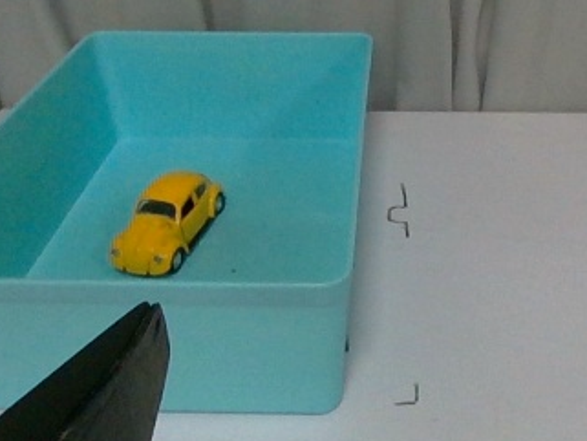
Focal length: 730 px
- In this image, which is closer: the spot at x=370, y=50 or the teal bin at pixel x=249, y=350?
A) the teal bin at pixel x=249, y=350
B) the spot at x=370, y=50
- A)
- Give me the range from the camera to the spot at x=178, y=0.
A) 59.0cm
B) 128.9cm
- A)
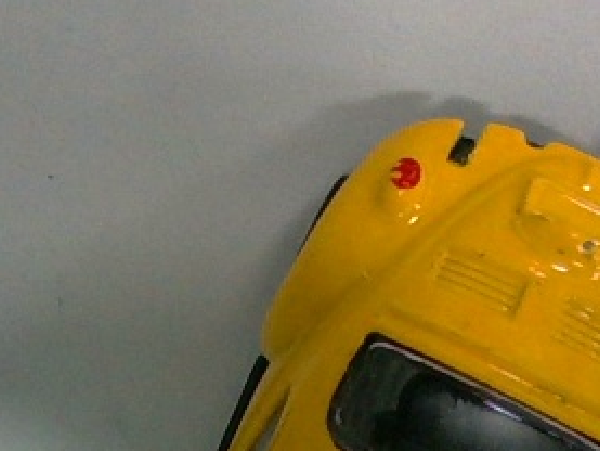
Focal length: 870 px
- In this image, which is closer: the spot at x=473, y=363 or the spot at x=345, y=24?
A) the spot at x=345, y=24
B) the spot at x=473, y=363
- B)
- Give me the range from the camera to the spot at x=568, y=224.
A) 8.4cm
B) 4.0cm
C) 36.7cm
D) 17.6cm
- A)
